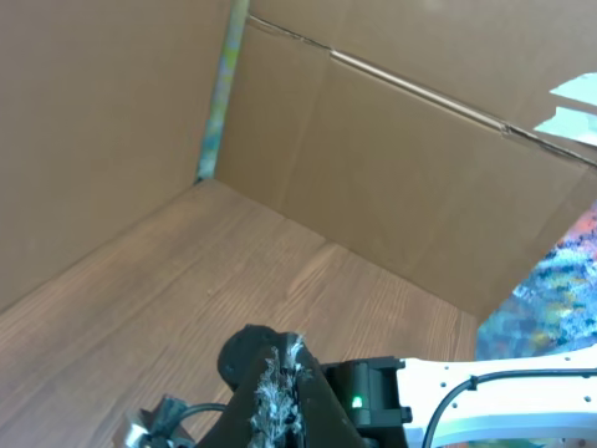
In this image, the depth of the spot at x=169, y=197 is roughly 102.3 cm.
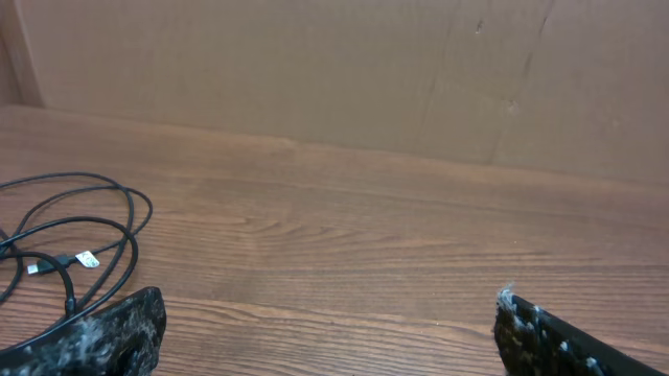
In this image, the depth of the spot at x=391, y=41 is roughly 54.1 cm.
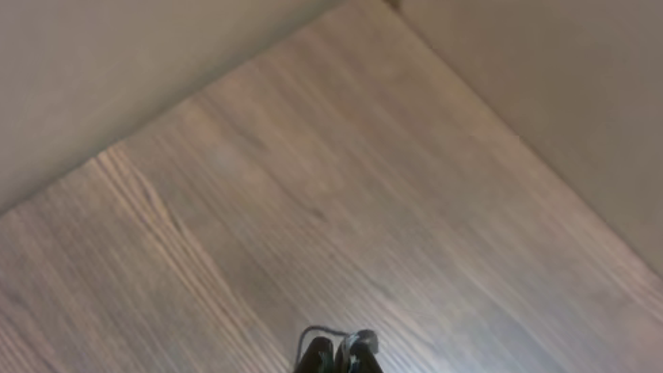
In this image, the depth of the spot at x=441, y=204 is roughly 50.3 cm.
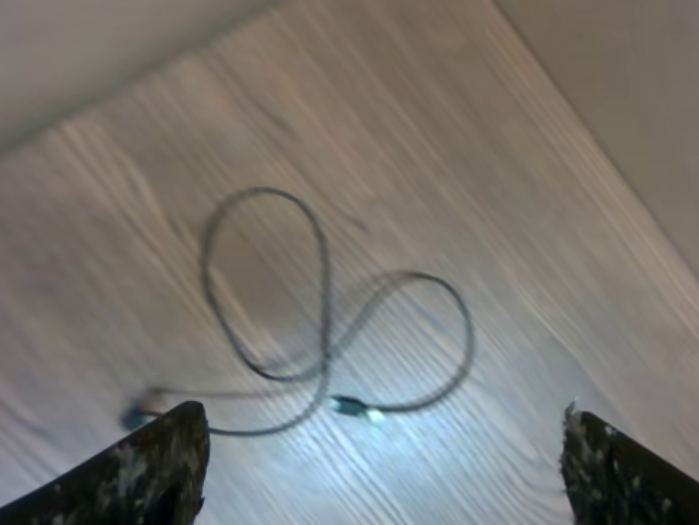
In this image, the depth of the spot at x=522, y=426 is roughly 41.7 cm.
